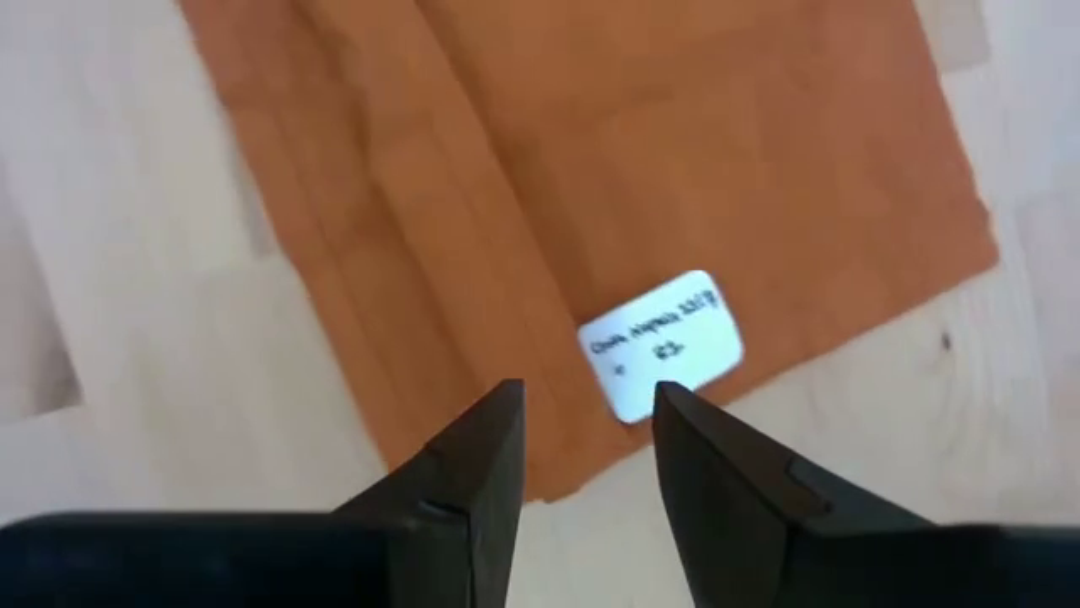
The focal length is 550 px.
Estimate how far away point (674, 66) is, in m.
0.18
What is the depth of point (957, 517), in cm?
19.7
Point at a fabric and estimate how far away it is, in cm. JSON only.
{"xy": [523, 154], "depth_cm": 18.2}
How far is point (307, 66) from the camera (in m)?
0.18
